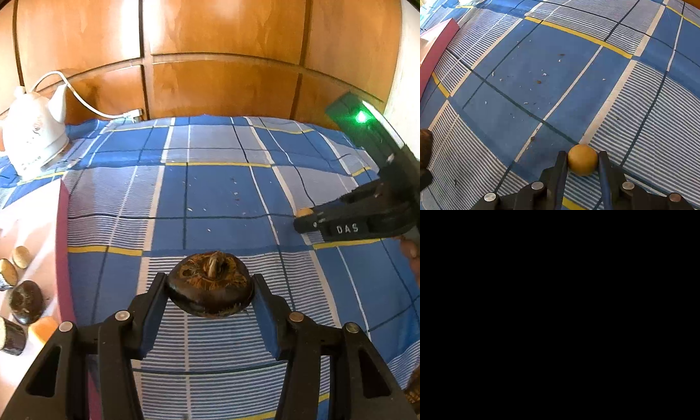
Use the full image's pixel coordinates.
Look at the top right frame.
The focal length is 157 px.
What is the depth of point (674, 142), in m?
0.125
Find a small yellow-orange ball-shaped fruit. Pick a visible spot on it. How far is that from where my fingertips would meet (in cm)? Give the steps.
Where the fingertips would meet: pixel (583, 157), depth ≈ 12.9 cm
Small yellow-orange ball-shaped fruit: pixel (583, 160), depth ≈ 10.9 cm
Forward = object depth − fingertip depth = 10.9 − 12.9 = -2.0 cm
Right of the fingertips ≈ -0.1 cm
Down from the fingertips ≈ -0.3 cm
Distance = √(forward² + right² + down²) = √((-2.0)² + (-0.1)² + (-0.3)²) = 2.0 cm
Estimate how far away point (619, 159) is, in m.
0.123
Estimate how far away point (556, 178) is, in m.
0.084
